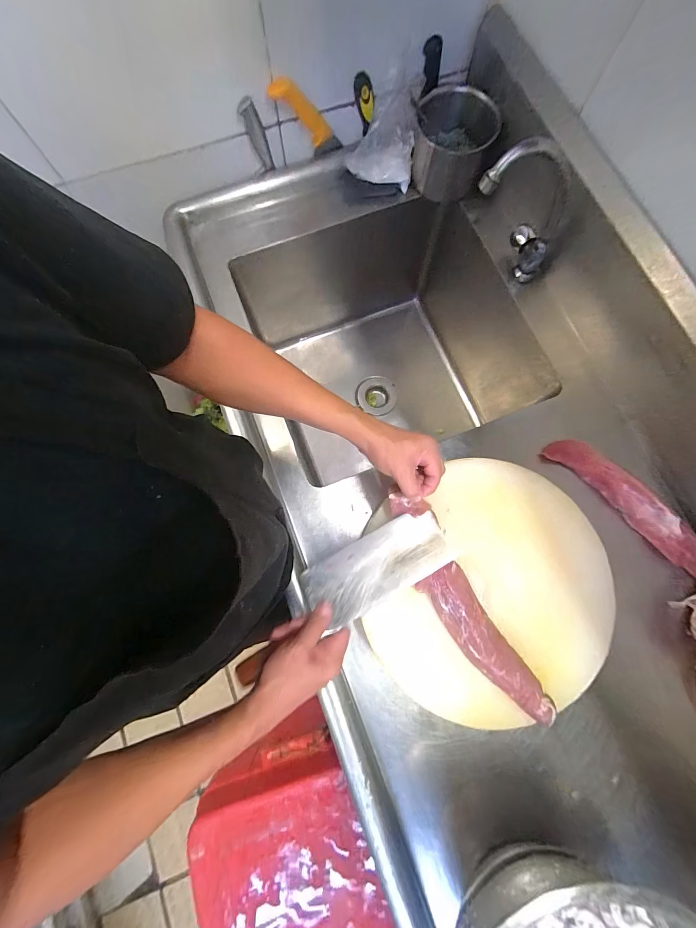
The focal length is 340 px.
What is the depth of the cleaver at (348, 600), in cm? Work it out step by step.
Opposite edges: (236, 670), (448, 544)
Real size ≈ 31.7 cm
Size in pixels = sqrt((448 - 236)^2 + (670 - 544)^2) = 247 px
Distance = focal length * real size / size in pixels = 340 * 31.7 / 247 = 43.6 cm
